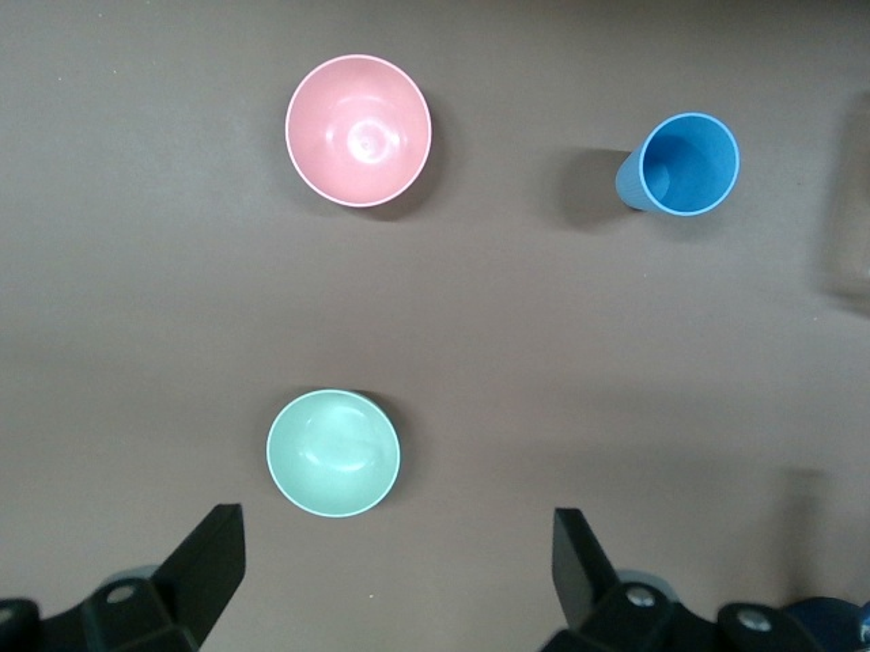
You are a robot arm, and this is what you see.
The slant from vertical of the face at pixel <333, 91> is 39 degrees.
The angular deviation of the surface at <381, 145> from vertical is 84 degrees.
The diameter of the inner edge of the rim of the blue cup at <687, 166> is 3 inches.
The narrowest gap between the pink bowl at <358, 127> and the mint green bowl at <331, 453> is 8 inches.
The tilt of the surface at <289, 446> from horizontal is 47 degrees.
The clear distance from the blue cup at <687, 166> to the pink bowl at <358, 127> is 7 inches.
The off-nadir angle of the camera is 8 degrees.
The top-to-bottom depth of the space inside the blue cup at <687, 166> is 4 inches.
